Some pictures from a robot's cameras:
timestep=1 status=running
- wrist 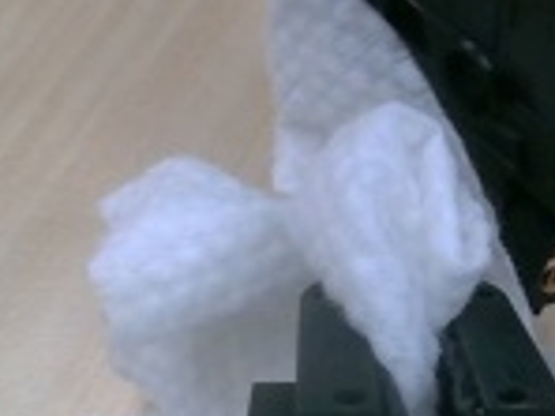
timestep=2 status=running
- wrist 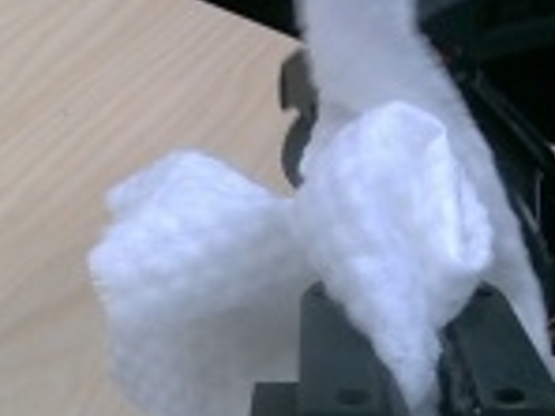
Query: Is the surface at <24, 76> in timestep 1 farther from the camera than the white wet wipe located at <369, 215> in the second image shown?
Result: yes
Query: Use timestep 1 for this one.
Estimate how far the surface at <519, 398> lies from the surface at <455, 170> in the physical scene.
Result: 3 cm
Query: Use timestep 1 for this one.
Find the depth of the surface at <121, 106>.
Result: 19 cm
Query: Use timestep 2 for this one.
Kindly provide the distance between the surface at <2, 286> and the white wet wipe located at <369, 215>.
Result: 22 cm
